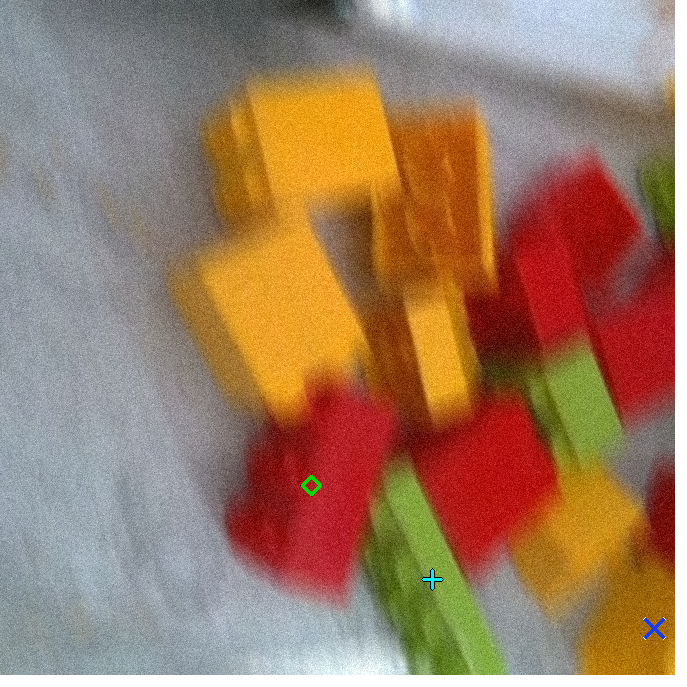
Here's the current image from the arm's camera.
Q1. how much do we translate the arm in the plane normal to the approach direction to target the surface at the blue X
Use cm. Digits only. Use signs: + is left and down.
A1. [-10.7, +14.1]

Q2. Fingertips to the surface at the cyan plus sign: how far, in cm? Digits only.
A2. 12.0

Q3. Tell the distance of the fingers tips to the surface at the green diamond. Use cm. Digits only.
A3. 9.5

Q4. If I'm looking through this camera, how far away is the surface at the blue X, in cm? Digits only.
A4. 23.4

